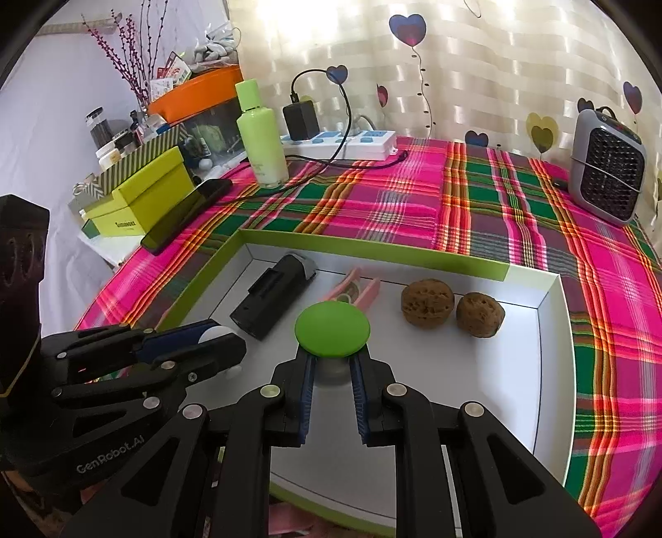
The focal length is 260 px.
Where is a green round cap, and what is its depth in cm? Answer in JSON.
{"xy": [329, 327], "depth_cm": 11.0}
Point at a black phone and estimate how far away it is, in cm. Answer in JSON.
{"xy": [203, 197], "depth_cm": 32.9}
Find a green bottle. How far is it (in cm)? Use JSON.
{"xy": [260, 137], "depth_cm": 27.5}
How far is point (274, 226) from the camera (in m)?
0.254
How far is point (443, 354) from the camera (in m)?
0.132
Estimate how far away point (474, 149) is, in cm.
32.2
